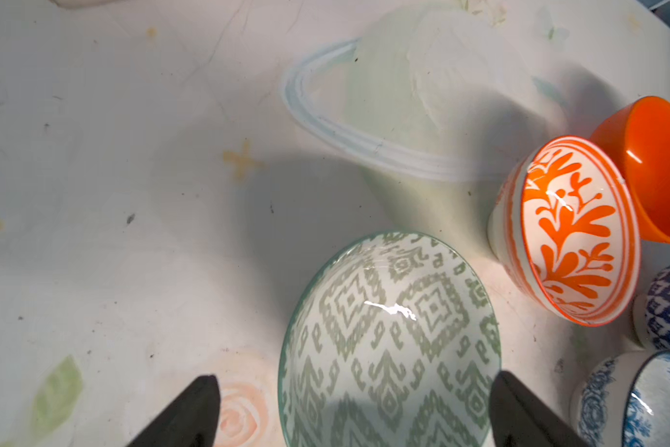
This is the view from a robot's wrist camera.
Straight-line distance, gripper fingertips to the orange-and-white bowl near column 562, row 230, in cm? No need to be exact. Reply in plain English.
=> Right now, the orange-and-white bowl near column 562, row 230 is 23 cm from the gripper tips.
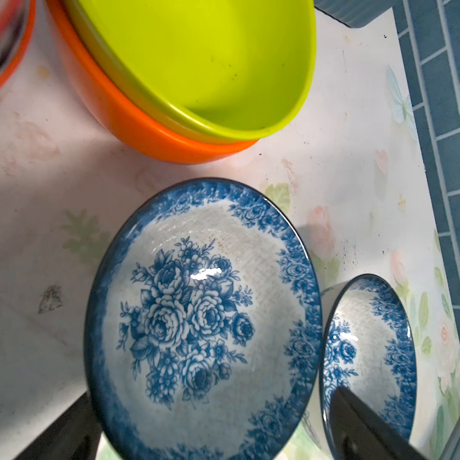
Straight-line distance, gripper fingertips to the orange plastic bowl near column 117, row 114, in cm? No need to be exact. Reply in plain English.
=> Right now, the orange plastic bowl near column 117, row 114 is 10 cm from the gripper tips.
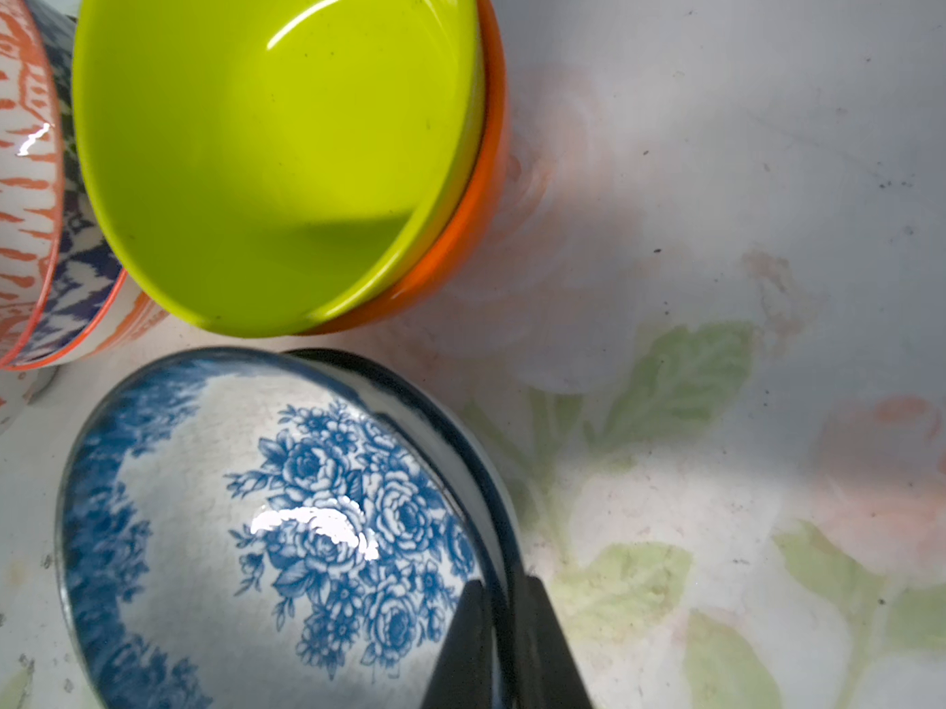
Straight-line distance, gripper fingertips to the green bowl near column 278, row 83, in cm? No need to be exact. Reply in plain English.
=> Right now, the green bowl near column 278, row 83 is 14 cm from the gripper tips.
